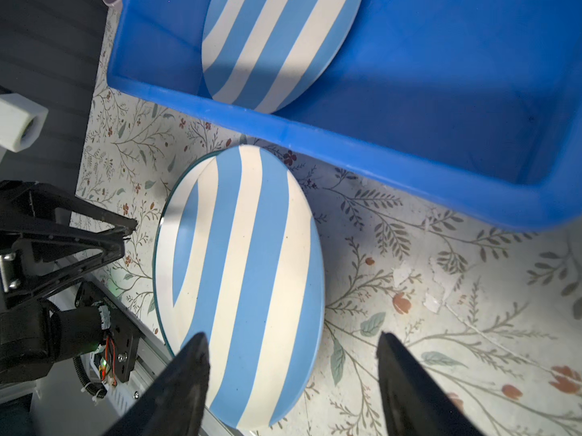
(1) Which half of a mirrored copy of this photo contains the part of the bright blue plastic bin seen at column 476, row 98, left or right?
Solution: Left.
(2) Drag the bright blue plastic bin seen at column 476, row 98 horizontally toward the nearest side edge of the frame. Which of its sides is at the front, left or right?
Solution: Right.
